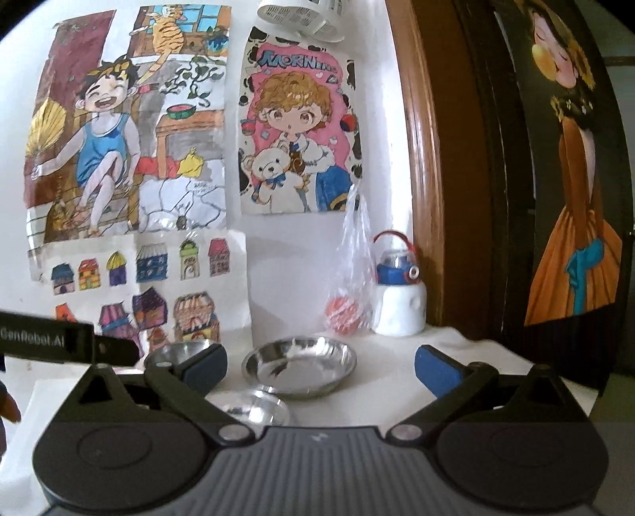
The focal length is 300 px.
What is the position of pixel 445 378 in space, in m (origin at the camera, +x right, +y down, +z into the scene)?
(0.047, 0.038, 0.099)

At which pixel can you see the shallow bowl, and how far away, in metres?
(300, 365), 0.433 metres

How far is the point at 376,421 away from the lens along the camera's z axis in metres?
0.309

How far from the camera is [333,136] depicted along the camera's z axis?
55.4 cm

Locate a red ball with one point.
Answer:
(345, 314)

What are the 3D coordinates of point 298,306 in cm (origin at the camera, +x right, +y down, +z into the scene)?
(-4.3, 5.9, 57.2)

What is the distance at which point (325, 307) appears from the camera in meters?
0.596

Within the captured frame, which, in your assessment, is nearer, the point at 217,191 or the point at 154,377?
the point at 154,377

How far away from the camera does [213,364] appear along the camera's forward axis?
0.358ft

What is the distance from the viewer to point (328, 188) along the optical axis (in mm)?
567

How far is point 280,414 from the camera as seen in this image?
1.021 feet

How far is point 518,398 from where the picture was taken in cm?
6.0

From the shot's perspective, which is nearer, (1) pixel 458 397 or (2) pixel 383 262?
(1) pixel 458 397

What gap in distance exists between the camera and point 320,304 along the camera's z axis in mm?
595

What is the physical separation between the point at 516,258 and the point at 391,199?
37.4 cm

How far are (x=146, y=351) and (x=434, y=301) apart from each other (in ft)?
1.856

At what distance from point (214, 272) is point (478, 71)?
0.794 meters

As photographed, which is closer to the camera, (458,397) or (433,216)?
(458,397)

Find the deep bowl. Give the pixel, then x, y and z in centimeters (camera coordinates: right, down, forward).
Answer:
[179,351], at (-21.9, 11.8, 40.9)

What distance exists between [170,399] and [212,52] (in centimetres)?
57.8

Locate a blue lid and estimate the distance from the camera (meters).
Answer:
(395, 274), 0.517 meters
